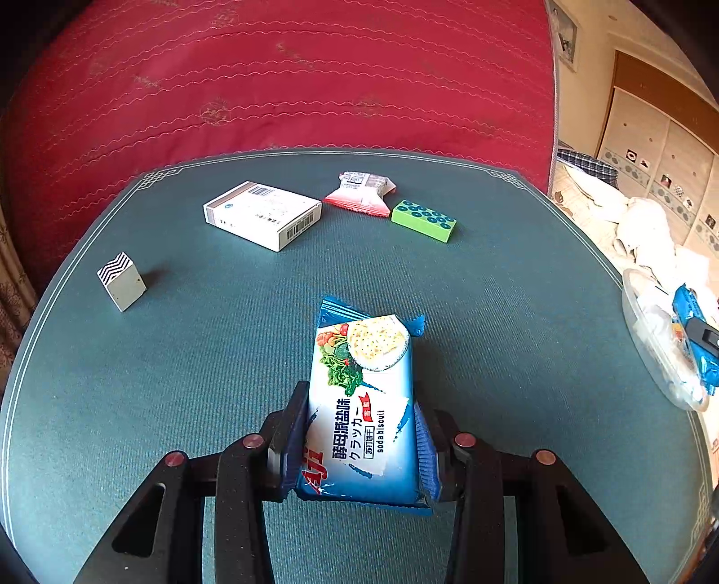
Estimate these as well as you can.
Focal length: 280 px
What distance is the spot at pixel (378, 277) from the camera at?
Maybe 0.209 meters.

Checking: how far is the spot at pixel (366, 370) from my camera right now?
Close to 0.112 meters.

Is the spot at pixel (354, 369) at less than 0.3 meters from the camera? Reply YES or NO.
YES

